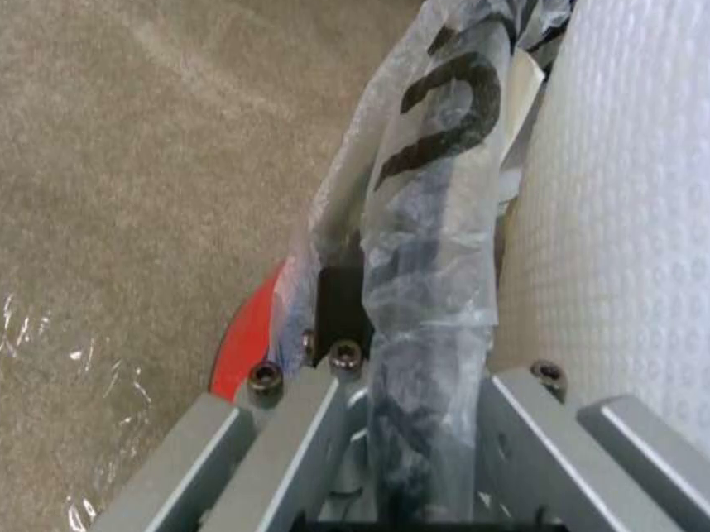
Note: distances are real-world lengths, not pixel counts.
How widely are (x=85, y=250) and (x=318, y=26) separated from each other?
43.6 cm

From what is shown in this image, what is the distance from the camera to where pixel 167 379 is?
15.13 inches

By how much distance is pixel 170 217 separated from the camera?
1.460 ft

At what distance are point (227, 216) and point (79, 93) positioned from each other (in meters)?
0.207

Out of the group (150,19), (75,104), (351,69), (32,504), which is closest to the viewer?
(32,504)

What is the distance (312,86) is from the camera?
0.598 meters

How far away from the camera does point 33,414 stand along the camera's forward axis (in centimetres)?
33.6

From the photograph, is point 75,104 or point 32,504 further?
point 75,104

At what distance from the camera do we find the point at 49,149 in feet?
1.390

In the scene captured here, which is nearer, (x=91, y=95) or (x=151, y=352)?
(x=151, y=352)

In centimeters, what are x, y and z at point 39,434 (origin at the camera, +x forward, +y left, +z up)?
(33.3, 27.0, -10.9)

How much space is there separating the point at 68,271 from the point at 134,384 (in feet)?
0.364

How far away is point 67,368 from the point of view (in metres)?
0.357

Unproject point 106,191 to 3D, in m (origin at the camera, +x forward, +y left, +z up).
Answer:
(0.430, 0.274, 0.062)

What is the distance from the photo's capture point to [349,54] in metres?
0.655

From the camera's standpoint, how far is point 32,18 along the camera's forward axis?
1.558 feet

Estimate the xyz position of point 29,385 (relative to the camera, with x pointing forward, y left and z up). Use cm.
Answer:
(34.3, 28.8, -8.0)

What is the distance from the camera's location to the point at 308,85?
0.595m

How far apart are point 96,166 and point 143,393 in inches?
8.09

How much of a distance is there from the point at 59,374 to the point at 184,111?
272 millimetres

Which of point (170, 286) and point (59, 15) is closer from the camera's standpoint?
point (170, 286)

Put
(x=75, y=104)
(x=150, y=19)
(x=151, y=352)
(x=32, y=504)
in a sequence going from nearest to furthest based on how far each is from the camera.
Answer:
1. (x=32, y=504)
2. (x=151, y=352)
3. (x=75, y=104)
4. (x=150, y=19)

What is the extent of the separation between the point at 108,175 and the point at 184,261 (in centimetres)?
11.5
